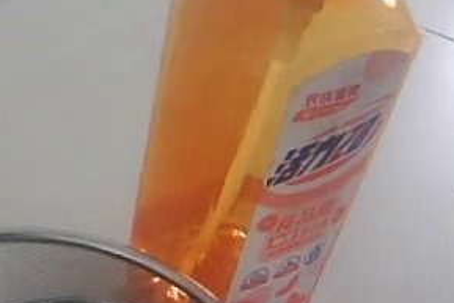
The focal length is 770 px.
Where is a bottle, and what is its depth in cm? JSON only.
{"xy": [291, 47], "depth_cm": 27.4}
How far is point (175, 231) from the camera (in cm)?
35.9
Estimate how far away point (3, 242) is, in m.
0.343
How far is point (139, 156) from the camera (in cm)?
51.3
